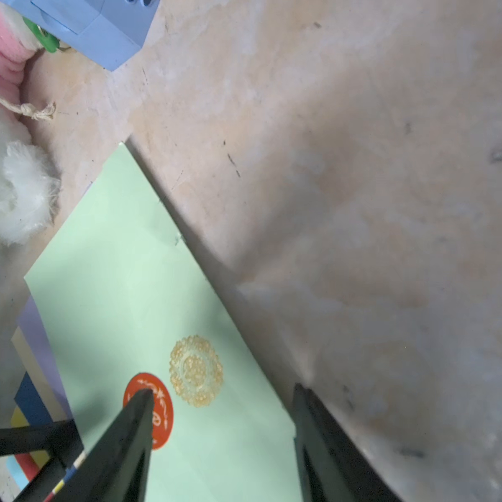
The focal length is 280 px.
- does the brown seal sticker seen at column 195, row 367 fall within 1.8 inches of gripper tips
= Yes.
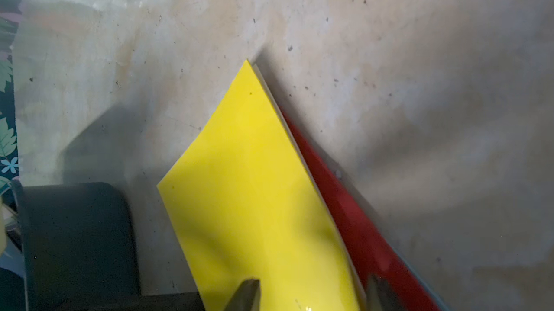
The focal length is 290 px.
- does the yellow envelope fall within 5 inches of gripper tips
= Yes.
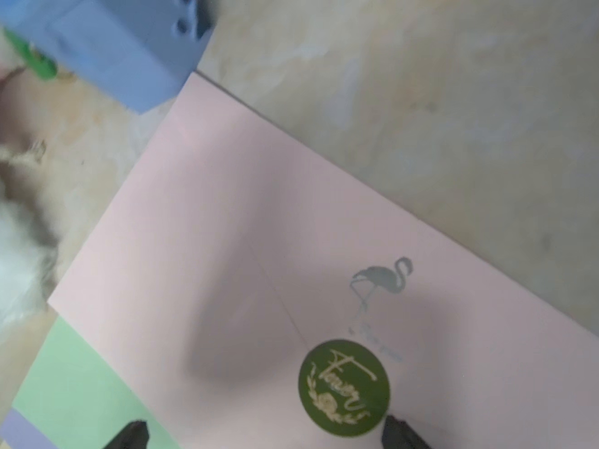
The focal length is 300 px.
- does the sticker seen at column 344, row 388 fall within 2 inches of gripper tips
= Yes.
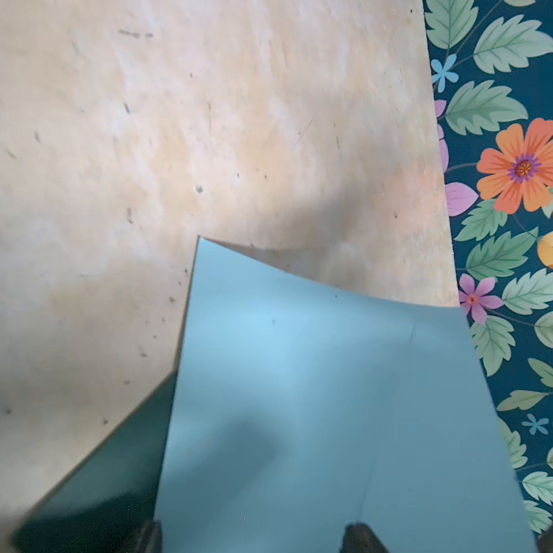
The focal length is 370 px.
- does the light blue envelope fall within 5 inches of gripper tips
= Yes.
